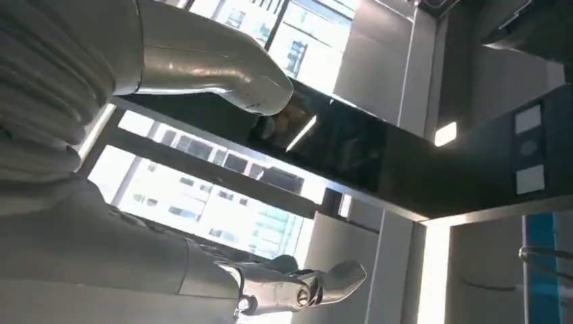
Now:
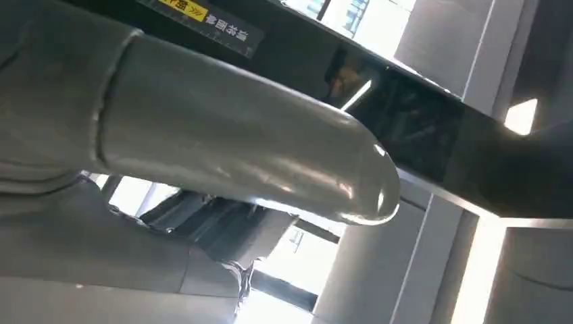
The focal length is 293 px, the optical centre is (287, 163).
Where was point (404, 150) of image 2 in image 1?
[340, 166]
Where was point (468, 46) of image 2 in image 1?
[396, 80]
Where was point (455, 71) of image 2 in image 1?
[388, 102]
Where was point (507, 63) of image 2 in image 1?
[429, 93]
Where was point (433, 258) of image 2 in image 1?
[392, 278]
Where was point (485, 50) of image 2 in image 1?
[410, 83]
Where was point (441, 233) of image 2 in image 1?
[396, 253]
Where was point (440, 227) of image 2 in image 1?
[394, 248]
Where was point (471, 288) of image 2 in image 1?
[429, 301]
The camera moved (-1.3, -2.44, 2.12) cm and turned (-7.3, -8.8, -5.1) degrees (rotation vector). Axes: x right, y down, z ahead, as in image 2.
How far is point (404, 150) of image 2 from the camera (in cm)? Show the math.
Match in image 1: (340, 166)
Lens distortion: small
Corrected for the turn = (340, 166) rotated by (7.3, 8.8, 5.1) degrees = (390, 135)
Parallax in y = 135 − 150 = -15 px
Pixels from centre = 135 − 163 = -28 px
Depth = (focal length × move down − pixels from centre × move ahead) / parallax = (293 × (-2.44) − (-28) × 2.12) / (-15) = (-714.92 − (-59.36)) / (-15) = -655.56 / (-15) = 43.7 cm
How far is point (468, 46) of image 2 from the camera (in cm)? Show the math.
Match in image 1: (396, 80)
Lens distortion: small
Corrected for the turn = (396, 80) rotated by (7.3, 8.8, 5.1) degrees = (467, 43)
Parallax in y = 43 − 46 = -3 px, too small to triangulate
Depth ≈ 340.1 cm
